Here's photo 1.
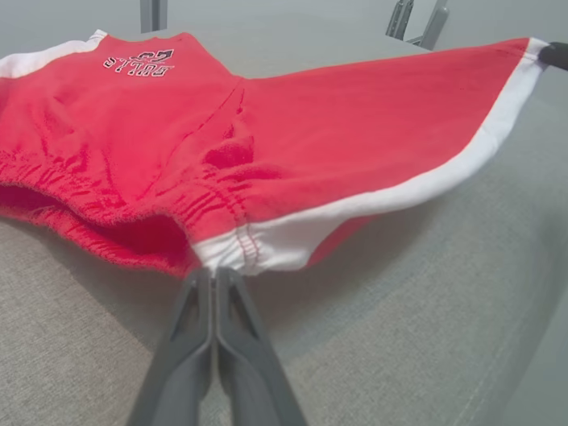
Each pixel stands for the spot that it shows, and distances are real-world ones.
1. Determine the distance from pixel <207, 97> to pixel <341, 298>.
0.181 m
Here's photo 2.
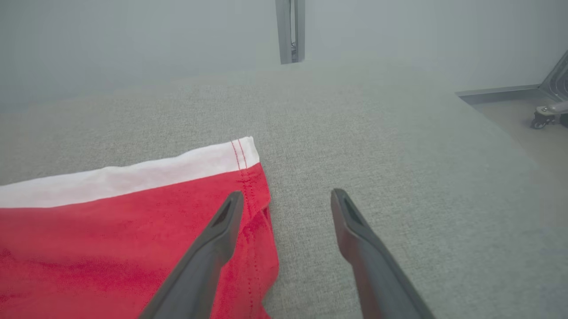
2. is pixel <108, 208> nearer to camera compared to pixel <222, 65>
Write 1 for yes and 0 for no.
1
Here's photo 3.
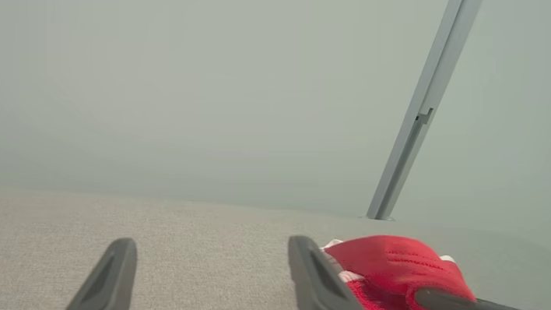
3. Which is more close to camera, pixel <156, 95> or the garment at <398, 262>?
the garment at <398, 262>
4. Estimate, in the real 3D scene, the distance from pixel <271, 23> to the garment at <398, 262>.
0.536 m
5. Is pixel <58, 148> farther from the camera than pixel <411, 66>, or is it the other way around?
pixel <411, 66>
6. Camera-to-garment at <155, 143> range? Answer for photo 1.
0.239 m
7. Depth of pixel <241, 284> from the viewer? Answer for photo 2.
0.116 m
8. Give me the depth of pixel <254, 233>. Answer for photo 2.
0.133 m
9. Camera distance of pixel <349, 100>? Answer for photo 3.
0.795 m
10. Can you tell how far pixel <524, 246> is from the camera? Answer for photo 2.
0.122 m
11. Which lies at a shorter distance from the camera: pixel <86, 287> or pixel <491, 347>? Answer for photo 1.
pixel <86, 287>
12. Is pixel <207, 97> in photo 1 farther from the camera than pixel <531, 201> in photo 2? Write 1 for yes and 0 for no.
1
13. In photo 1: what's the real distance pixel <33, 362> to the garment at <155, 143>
0.144 m
